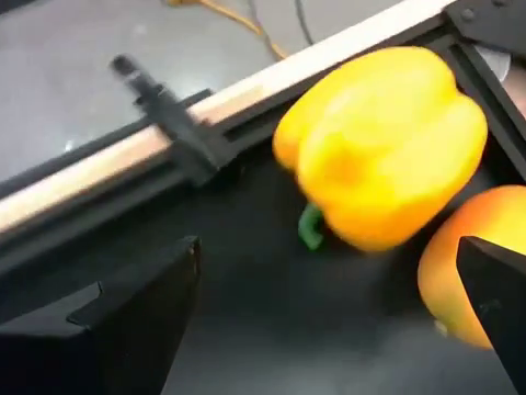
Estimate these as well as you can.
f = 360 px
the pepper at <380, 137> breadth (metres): 0.084
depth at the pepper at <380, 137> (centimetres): 15.3
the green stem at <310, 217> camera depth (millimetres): 190
